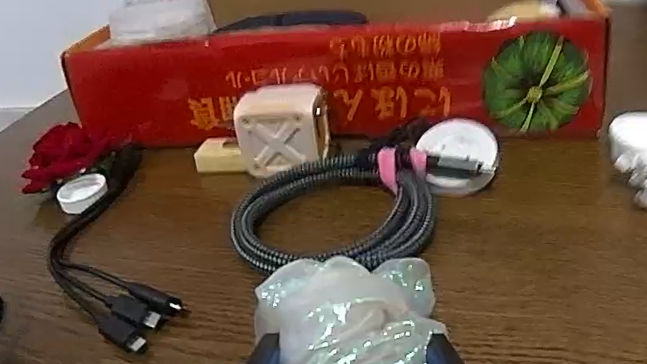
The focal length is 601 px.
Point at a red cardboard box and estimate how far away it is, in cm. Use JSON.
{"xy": [337, 94], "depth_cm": 32.0}
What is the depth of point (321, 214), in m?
0.28
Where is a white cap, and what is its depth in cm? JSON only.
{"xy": [84, 190], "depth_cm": 30.8}
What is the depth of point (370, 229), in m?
0.26
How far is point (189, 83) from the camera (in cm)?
33.1
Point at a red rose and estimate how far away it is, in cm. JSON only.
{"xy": [64, 146], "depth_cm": 31.5}
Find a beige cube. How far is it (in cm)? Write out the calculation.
Location: (281, 130)
Endpoints: (237, 138), (328, 117)
Size in pixels = sqrt((328 - 237)**2 + (138 - 117)**2) = 93 px
Physical size ~ 4.8 cm
Distance = focal length * physical size / size in pixels = 601 * 4.8 / 93 = 31.0 cm
